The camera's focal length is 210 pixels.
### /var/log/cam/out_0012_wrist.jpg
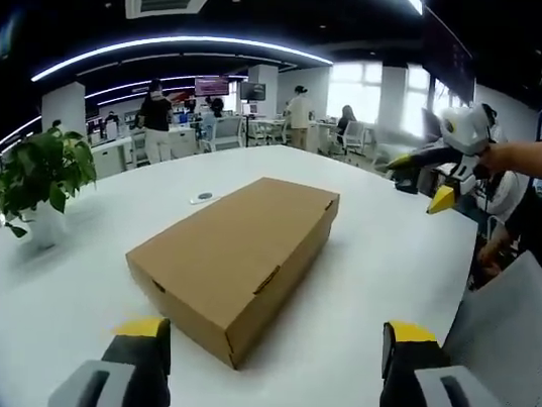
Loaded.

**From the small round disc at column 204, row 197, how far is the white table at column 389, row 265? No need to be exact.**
roughly 0.5 metres

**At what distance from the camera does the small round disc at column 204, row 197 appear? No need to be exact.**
About 0.6 metres from the camera.

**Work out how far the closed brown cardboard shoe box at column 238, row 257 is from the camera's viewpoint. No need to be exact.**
It's 0.2 metres away.

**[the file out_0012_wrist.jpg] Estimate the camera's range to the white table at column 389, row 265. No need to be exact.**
Around 0.3 metres.

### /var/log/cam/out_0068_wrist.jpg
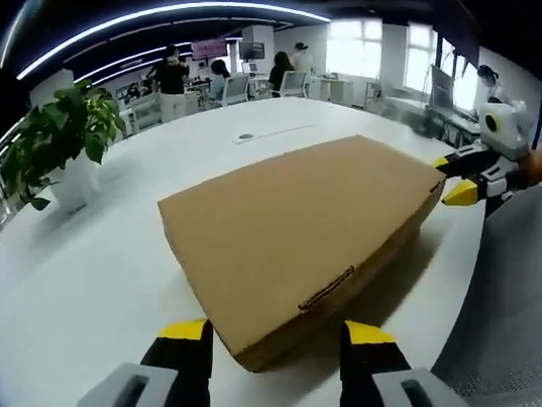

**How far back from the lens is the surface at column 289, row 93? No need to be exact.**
Looks like 2.8 metres.

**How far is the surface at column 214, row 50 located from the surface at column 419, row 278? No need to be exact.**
~3.6 metres

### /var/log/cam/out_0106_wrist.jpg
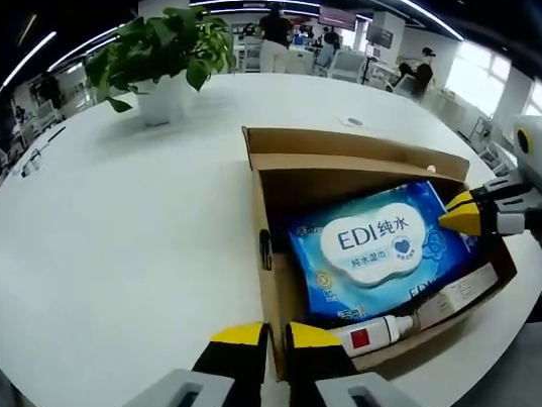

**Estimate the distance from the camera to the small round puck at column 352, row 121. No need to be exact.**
It's roughly 0.5 metres from the lens.

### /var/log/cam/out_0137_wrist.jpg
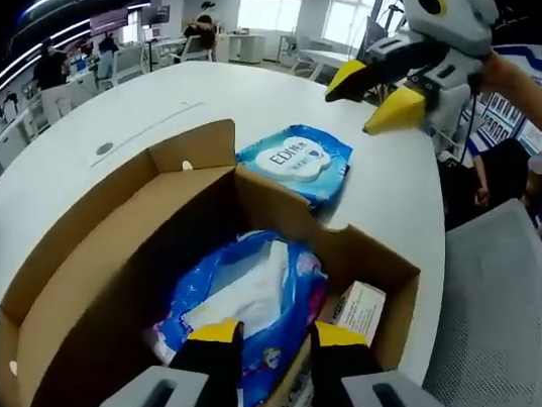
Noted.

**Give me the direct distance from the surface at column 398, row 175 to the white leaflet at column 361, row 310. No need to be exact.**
I'd say 0.3 metres.

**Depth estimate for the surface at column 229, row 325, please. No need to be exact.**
It's 0.1 metres away.

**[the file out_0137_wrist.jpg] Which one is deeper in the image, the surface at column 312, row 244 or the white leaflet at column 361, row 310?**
The surface at column 312, row 244 is deeper.

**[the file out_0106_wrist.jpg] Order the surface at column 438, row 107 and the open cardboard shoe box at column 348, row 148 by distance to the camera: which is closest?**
That would be the open cardboard shoe box at column 348, row 148.

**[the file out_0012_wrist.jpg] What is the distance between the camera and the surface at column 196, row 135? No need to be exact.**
I'd say 2.9 metres.

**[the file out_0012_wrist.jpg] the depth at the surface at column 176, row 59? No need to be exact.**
4.1 metres or so.

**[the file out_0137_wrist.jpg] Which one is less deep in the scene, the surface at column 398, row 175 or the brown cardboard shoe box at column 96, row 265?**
the brown cardboard shoe box at column 96, row 265

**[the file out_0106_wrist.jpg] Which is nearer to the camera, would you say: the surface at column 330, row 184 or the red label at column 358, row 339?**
Going with the red label at column 358, row 339.

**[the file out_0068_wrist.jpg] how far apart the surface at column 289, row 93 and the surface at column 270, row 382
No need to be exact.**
Roughly 3.2 metres.

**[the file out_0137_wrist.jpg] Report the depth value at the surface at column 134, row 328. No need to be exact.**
The surface at column 134, row 328 sits about 0.1 metres away.

